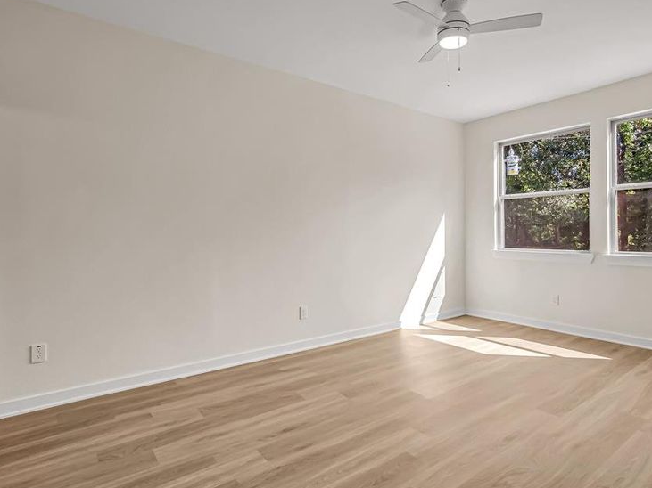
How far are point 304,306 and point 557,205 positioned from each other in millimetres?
3058

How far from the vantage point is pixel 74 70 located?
2.79 meters

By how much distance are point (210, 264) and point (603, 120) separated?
4034 mm

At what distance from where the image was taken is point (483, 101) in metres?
4.39

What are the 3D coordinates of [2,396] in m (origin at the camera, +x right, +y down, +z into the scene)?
(-1.96, 0.93, 2.58)

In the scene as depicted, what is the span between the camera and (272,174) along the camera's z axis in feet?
11.9

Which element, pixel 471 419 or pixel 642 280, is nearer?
pixel 471 419

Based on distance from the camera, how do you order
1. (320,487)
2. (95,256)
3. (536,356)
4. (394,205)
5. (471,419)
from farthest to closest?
(394,205) → (536,356) → (95,256) → (471,419) → (320,487)

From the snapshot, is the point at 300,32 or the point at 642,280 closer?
the point at 300,32

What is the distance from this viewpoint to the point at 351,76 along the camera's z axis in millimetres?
3743

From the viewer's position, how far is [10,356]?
2.60 meters

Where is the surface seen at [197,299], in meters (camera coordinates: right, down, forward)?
(-1.01, 0.44, 3.25)

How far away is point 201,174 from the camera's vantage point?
325 centimetres

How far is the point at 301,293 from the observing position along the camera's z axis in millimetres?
3819

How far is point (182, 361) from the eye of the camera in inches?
126

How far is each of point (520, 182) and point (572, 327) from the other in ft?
5.83

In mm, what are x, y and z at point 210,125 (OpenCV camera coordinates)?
(-918, -959, 3298)

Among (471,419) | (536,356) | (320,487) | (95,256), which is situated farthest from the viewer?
(536,356)

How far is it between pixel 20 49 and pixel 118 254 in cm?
139

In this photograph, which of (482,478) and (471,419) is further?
(471,419)

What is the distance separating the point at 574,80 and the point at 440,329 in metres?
2.90

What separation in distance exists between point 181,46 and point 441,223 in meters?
3.43

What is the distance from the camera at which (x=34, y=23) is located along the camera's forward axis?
2658 mm
